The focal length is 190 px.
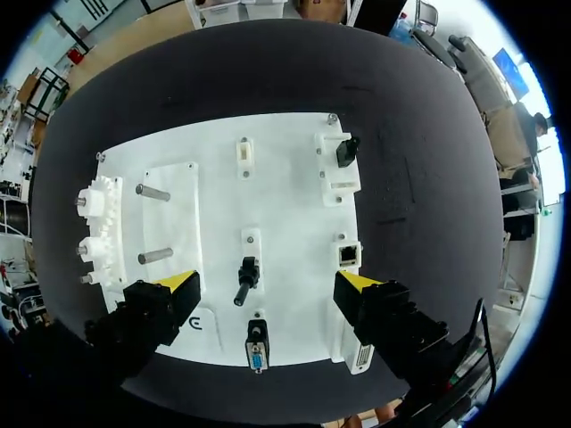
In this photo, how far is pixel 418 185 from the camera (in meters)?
0.172

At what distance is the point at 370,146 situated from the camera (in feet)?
0.569

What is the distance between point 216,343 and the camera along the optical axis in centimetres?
14.7

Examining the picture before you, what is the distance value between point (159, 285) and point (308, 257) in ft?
0.393

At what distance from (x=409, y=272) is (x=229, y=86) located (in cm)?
29.2

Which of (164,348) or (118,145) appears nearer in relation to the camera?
(164,348)

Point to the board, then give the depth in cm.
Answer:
[294,178], 16.1 cm

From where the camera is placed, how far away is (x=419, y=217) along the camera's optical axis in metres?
0.169

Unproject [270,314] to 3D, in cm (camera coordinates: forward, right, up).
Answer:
(15.2, -0.4, -9.6)

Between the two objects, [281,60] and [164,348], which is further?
[281,60]

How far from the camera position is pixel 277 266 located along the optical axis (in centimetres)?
15.6

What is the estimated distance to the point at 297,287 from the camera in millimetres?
155

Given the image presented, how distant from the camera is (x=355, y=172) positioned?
0.140 meters

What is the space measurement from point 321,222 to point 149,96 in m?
0.261

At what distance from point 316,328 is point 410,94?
32.6cm

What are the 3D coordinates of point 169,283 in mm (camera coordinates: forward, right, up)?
(75, -50, -36)

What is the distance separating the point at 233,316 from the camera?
15.1 cm

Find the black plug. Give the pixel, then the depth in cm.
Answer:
(245, 279), 11.1 cm

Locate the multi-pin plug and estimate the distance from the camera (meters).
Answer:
(256, 342), 0.111 meters
